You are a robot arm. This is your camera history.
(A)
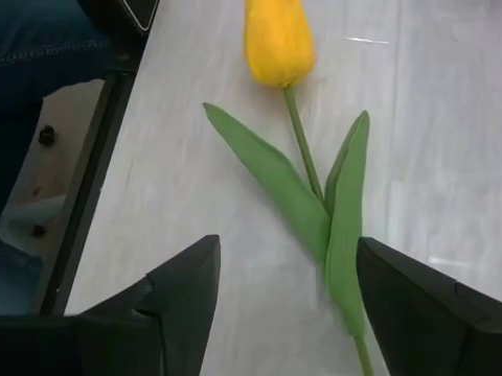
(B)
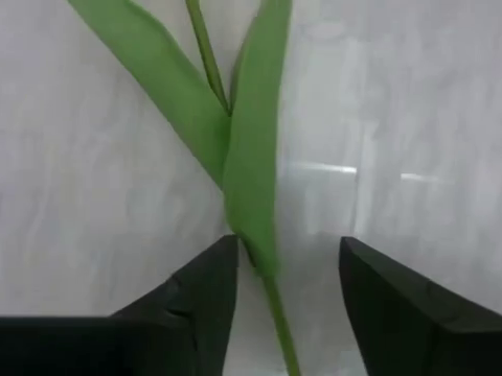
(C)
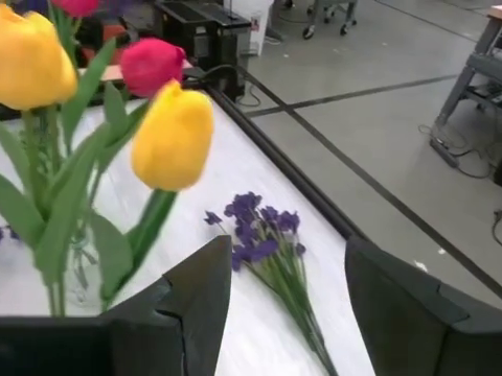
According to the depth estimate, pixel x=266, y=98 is 2584 millimeters from the camera.
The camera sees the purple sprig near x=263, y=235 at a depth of 447 millimeters.
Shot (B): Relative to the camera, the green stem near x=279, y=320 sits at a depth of 108 millimeters.
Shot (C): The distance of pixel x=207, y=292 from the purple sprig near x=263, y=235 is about 379 millimeters.
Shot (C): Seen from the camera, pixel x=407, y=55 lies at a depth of 3646 millimeters.
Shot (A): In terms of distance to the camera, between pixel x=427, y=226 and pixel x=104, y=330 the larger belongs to pixel x=427, y=226.
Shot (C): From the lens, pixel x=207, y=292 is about 71 millimeters away.
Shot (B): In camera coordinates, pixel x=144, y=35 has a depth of 112 millimeters.
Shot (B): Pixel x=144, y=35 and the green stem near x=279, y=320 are 103 millimeters apart.
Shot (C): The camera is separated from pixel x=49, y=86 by 170 millimeters.
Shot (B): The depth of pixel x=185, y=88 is 110 millimeters.
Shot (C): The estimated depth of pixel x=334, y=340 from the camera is 381 millimeters.
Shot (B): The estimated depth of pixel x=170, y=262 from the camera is 112 millimeters.
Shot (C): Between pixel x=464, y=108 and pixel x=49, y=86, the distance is 3242 millimeters.
